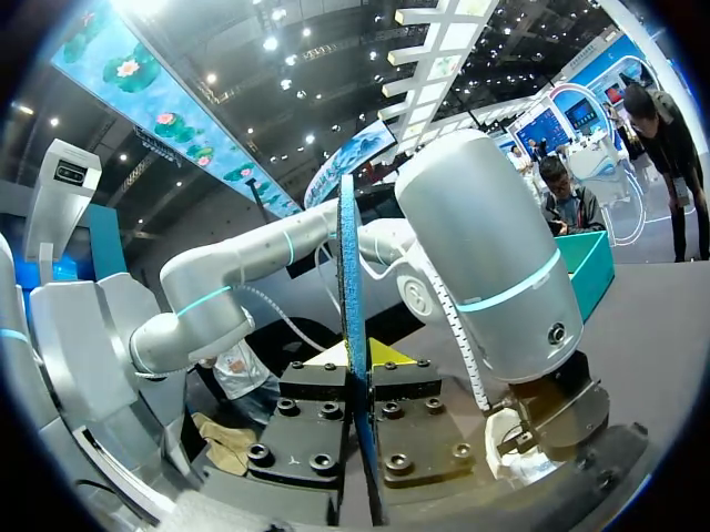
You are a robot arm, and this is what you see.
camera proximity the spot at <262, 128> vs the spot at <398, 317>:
spot at <398, 317>
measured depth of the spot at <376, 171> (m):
6.72
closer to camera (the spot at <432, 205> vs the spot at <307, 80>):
spot at <432, 205>
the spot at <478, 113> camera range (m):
6.45
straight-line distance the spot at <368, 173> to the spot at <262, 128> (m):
3.31
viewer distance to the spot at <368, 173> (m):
6.66
